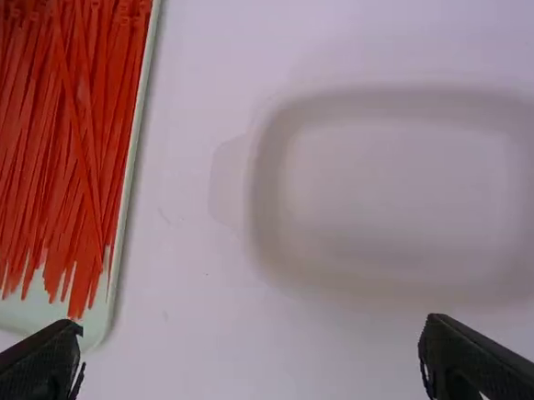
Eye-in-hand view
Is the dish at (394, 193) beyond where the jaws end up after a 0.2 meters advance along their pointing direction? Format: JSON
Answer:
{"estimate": false}
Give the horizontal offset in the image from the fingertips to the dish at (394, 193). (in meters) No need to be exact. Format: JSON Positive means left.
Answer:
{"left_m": -0.10}
